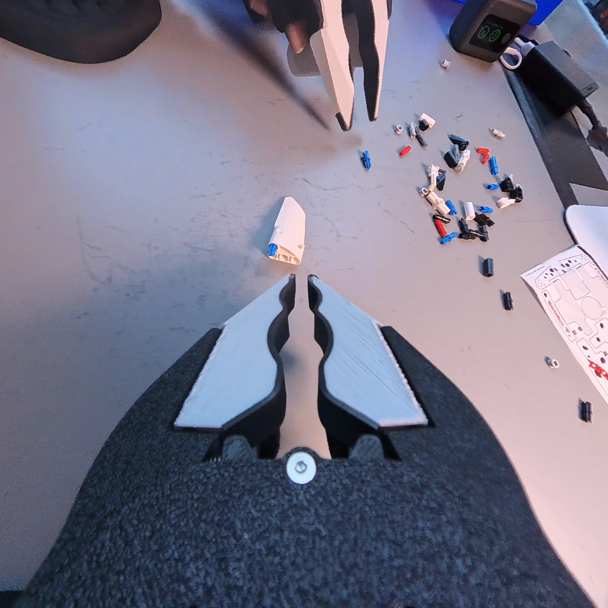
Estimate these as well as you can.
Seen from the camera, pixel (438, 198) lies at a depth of 23.6 centimeters.
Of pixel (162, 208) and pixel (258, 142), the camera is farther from pixel (258, 142).
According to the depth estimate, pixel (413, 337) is 19.1 centimeters from the camera.
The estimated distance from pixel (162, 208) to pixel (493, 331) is 27.1 centimeters.
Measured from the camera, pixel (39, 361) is 12.9 centimeters away.
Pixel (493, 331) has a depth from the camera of 21.3 centimeters.
